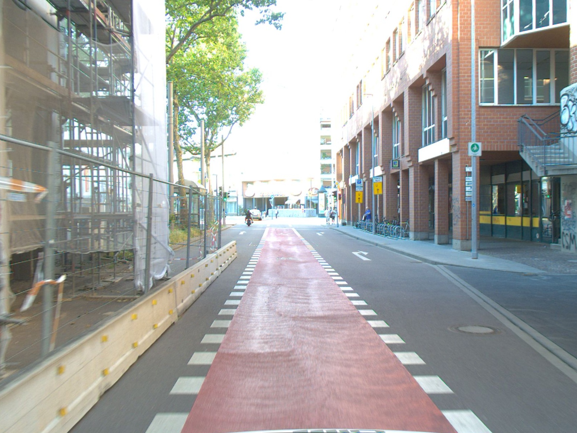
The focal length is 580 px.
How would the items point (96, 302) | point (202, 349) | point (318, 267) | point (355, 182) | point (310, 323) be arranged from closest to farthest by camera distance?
point (202, 349), point (310, 323), point (96, 302), point (318, 267), point (355, 182)

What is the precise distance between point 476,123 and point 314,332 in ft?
42.4

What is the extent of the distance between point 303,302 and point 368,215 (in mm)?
31241

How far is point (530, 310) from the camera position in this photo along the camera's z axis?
9126 mm

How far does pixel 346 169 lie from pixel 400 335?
5060cm

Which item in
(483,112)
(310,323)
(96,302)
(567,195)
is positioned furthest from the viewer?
(483,112)

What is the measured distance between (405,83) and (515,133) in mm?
9121

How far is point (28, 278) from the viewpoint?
12.0m

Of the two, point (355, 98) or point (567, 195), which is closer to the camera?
point (567, 195)

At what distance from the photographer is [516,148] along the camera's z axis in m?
22.1

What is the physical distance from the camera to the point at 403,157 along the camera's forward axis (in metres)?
33.0

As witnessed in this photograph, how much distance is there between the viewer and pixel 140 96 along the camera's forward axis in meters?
10.6

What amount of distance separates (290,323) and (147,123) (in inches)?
198

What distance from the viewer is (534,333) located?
7584 mm

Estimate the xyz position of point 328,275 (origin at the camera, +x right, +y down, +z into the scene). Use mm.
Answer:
(1015, 1410, 14631)

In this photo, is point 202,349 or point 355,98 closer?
point 202,349

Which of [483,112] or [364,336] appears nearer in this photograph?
[364,336]

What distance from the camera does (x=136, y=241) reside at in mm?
10476

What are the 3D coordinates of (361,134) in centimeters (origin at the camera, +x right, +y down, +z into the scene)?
(606, -649, 4815)

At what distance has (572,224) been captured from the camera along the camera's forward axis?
18.8 m

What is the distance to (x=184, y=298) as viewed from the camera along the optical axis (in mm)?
8873

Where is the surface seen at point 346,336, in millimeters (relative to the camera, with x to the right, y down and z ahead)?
(738, 1456, 7407)

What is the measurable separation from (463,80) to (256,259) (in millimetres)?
10262
